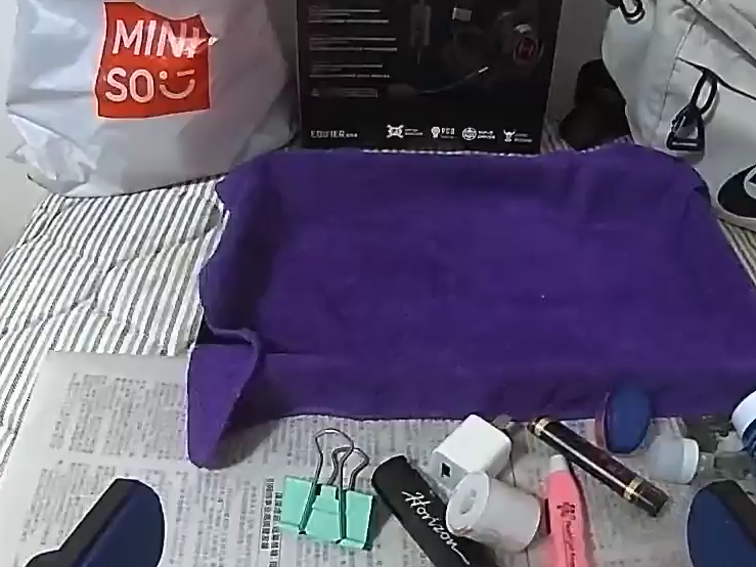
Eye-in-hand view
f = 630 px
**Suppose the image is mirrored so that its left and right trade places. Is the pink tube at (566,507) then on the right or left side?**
left

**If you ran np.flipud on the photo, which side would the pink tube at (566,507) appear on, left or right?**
right

